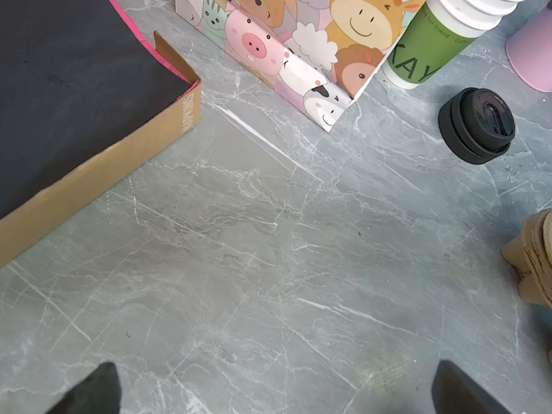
Prompt: If the black lid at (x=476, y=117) were pushed sideways toward the image's nearest edge, would it go right or left?
[1] right
[2] left
Response: 1

Prompt: Would the black lid get closer to the centre if the camera's view shifted left?
[1] yes
[2] no
Response: 2

